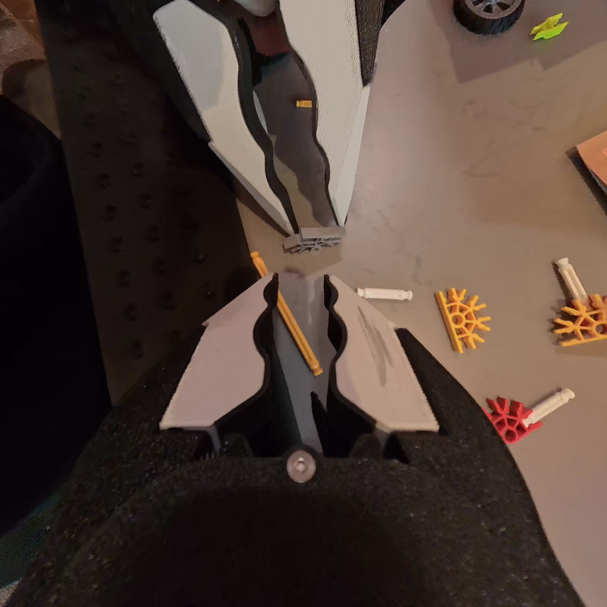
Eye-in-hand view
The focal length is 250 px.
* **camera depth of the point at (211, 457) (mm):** 63
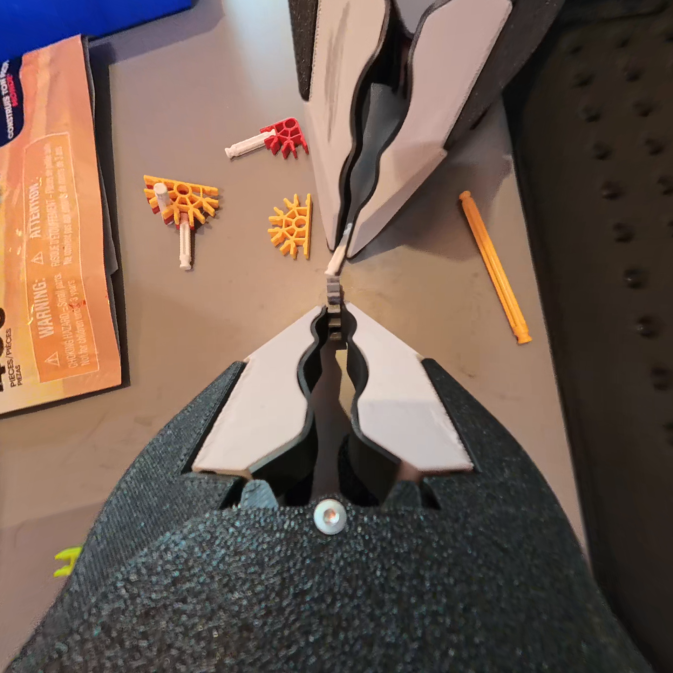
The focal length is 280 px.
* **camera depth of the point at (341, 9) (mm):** 99
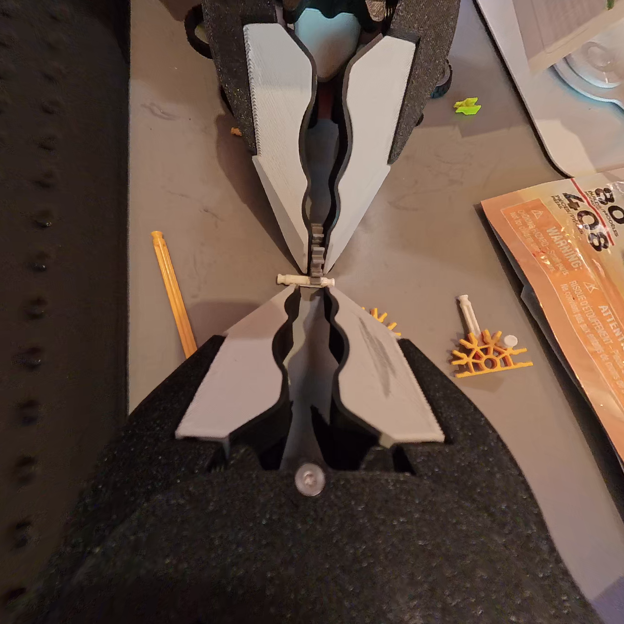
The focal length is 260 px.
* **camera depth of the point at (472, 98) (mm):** 205
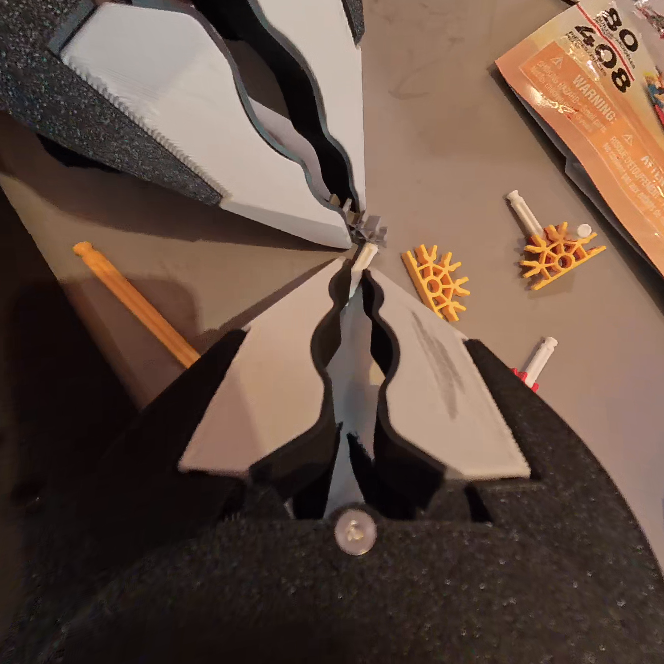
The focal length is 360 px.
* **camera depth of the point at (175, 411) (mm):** 78
